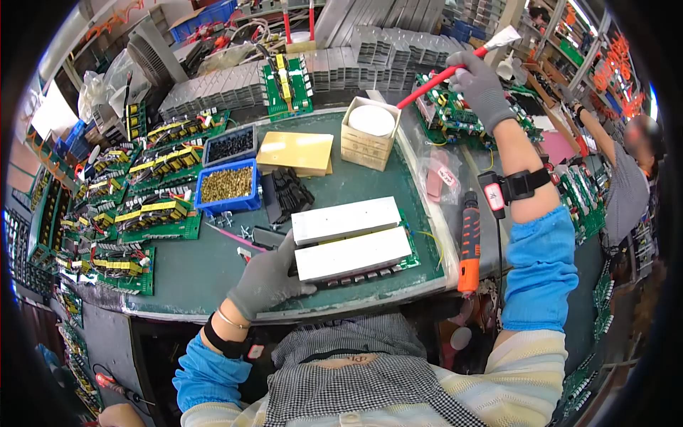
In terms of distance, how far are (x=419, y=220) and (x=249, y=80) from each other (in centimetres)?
60.5

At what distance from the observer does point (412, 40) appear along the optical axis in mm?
499

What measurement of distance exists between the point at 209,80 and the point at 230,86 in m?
0.146

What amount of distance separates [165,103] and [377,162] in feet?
2.514

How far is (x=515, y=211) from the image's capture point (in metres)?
0.234

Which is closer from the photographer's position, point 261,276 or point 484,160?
point 261,276

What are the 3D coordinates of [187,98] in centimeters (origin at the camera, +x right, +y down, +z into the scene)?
(-50.3, -37.0, 52.1)

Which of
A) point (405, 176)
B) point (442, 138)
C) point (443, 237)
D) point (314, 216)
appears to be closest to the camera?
point (314, 216)

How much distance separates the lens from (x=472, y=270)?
343 millimetres

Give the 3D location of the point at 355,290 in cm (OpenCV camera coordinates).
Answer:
(2.8, 14.4, 37.6)

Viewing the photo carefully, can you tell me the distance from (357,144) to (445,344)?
791mm

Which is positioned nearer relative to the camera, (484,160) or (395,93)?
(484,160)

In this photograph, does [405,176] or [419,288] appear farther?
[405,176]

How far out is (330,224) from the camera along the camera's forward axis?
0.340m

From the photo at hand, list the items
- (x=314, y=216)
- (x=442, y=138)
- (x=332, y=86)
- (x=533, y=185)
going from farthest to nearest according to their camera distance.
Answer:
(x=332, y=86) > (x=442, y=138) > (x=314, y=216) > (x=533, y=185)

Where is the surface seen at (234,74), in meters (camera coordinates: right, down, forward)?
(-0.345, -0.444, 0.554)

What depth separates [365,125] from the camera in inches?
16.13

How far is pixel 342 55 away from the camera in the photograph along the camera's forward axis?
582mm

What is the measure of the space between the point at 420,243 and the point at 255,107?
1.960ft

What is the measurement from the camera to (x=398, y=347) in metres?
0.433

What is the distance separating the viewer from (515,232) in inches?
9.26

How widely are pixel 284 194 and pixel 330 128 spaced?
0.235m

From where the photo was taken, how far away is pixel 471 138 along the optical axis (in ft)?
1.787
